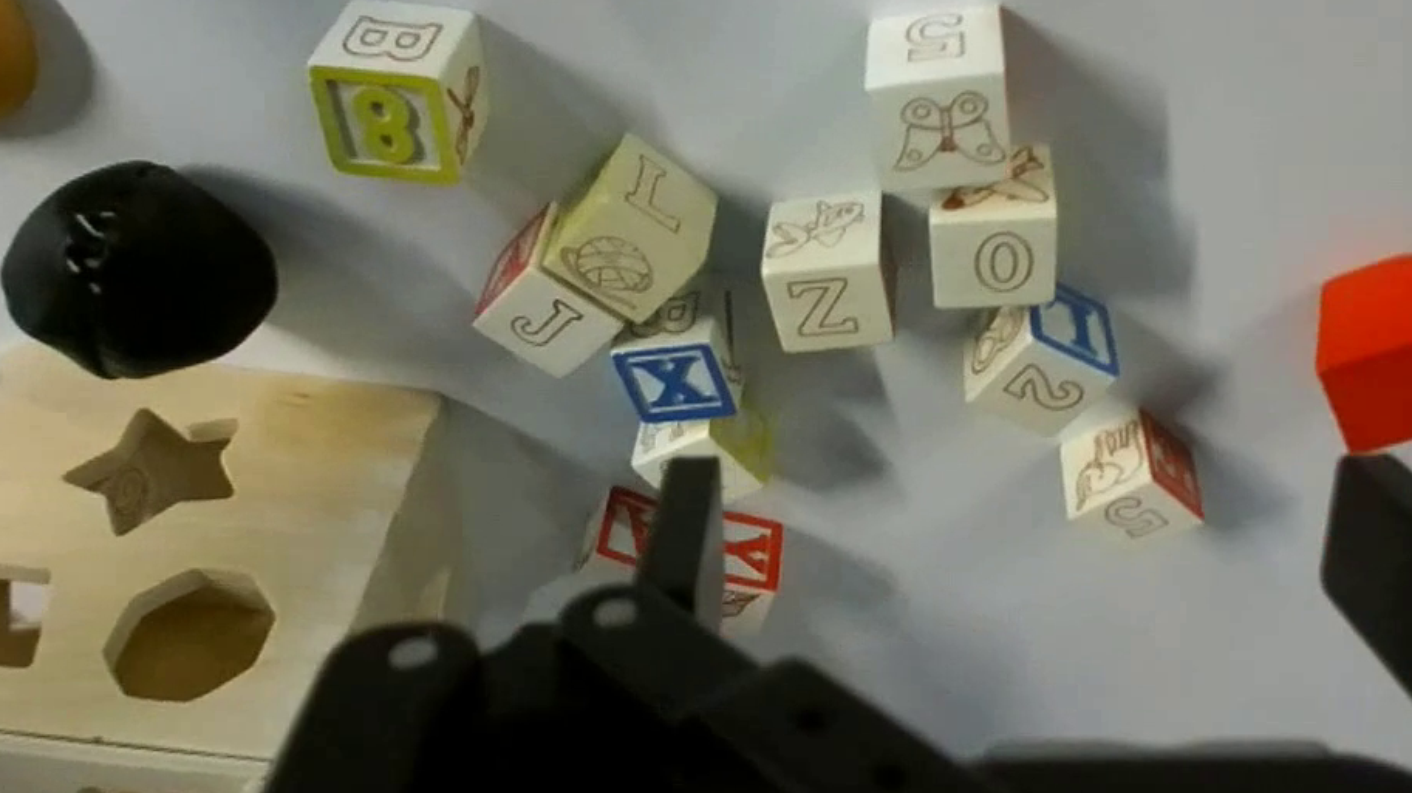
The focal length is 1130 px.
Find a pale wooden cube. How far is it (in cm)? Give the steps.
Position in the image: (399, 78)
Endpoints: (311, 81), (489, 100)
Apparent span = √((489 - 311)² + (100 - 81)²) = 179 px
Physical span ≈ 4.2 cm
Distance = focal length · physical span / apparent span = 1130 · 4.2 / 179 = 26.5 cm
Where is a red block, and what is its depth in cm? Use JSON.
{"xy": [1409, 371], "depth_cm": 28.7}
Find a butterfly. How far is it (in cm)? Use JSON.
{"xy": [950, 129], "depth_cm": 25.5}
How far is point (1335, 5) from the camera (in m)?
0.260
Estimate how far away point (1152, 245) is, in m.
0.312
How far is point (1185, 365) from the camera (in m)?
0.343
